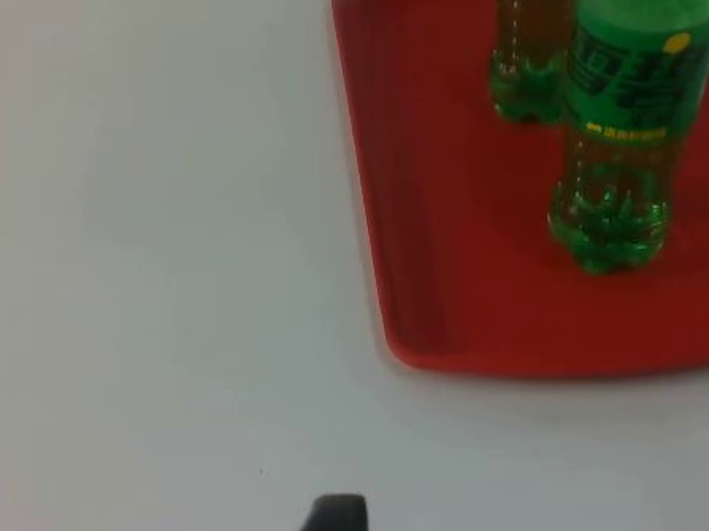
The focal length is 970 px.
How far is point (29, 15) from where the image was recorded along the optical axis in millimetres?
694

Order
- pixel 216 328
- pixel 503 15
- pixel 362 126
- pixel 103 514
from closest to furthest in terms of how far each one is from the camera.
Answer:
pixel 103 514 < pixel 216 328 < pixel 503 15 < pixel 362 126

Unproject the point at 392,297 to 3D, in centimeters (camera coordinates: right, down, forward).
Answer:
(1.9, 1.6, 49.3)

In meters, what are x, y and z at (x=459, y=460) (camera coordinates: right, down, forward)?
(0.048, 0.089, 0.440)

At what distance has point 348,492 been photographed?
43.3cm

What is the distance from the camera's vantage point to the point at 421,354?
46.7cm

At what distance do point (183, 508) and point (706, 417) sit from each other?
0.243m

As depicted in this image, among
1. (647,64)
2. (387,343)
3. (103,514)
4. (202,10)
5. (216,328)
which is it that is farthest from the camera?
(202,10)

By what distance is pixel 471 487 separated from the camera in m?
0.431

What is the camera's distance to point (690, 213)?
53.0cm

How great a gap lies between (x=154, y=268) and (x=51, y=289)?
5.4 cm

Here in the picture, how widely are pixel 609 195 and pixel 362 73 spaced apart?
0.690 ft

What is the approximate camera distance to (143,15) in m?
0.687

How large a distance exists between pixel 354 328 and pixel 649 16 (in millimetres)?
206

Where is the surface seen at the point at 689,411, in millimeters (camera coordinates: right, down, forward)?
(157, 68, 450)

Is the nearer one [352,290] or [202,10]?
[352,290]

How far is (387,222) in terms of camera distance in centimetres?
53.3

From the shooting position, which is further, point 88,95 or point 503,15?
point 88,95

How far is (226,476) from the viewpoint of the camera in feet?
1.453

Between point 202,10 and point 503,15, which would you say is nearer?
point 503,15

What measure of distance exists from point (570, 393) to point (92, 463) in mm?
225

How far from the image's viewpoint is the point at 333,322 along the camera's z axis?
0.497 metres
